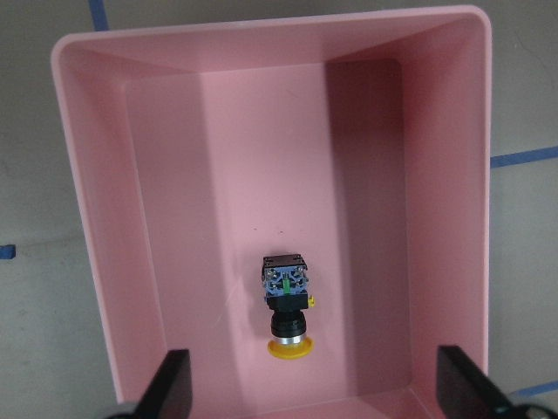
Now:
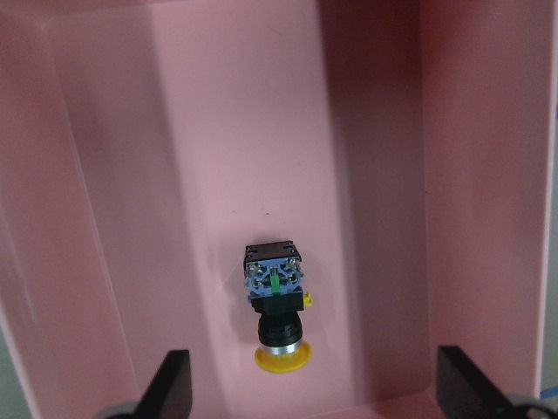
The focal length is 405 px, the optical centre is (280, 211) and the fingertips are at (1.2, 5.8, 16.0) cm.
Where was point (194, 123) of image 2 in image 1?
[229, 161]
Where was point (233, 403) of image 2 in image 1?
[247, 389]
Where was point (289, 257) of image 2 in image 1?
[297, 266]
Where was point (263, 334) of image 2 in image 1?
[275, 327]
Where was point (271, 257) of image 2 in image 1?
[284, 265]
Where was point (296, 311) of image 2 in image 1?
[301, 309]
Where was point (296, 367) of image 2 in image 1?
[301, 355]
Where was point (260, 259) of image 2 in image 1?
[275, 266]
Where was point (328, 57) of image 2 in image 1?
[332, 113]
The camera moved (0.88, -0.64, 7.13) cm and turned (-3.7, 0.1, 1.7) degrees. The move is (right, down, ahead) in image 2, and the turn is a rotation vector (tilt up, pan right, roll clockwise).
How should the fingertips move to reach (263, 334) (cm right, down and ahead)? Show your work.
Match in image 1: (275, 327)
Lens distortion: small
Without the rotation = (275, 327) rotated by (3.7, -0.1, -1.7) degrees = (277, 299)
Parallax in y = 299 - 334 = -35 px
Pixels from centre = 299 - 211 = 88 px
Depth = (focal length × move down - pixels from centre × move ahead) / parallax = (405 × (-0.64) - 88 × 7.13) / (-35) = (-259.2 - 627.44) / (-35) = -886.64 / (-35) = 25.3 cm
Right of the camera = (x - centre x) × depth / focal length = (263 - 280) × 25.3 / 405 = -1.1 cm
Down from the camera = (y - centre y) × depth / focal length = (334 - 211) × 25.3 / 405 = 7.7 cm
Offset = (right, down, depth) - fingertips = (-1.1, 7.7, 25.3) - (1.2, 5.8, 16.0) = (-2.3, 1.9, 9.3) cm
If I closed now, would that point be between the fingertips? no
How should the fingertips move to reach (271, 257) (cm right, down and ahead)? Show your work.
Match in image 1: (284, 265)
Lens distortion: small
Without the rotation = (284, 265) rotated by (3.7, -0.1, -1.7) degrees = (284, 238)
Parallax in y = 238 - 257 = -19 px
Pixels from centre = 238 - 211 = 27 px
Depth = (focal length × move down - pixels from centre × move ahead) / parallax = (405 × (-0.64) - 27 × 7.13) / (-19) = (-259.2 - 192.51) / (-19) = -451.71 / (-19) = 23.8 cm
Right of the camera = (x - centre x) × depth / focal length = (271 - 280) × 23.8 / 405 = -0.5 cm
Down from the camera = (y - centre y) × depth / focal length = (257 - 211) × 23.8 / 405 = 2.7 cm
Offset = (right, down, depth) - fingertips = (-0.5, 2.7, 23.8) - (1.2, 5.8, 16.0) = (-1.7, -3.1, 7.8) cm
If I closed now, would that point be between the fingertips? no
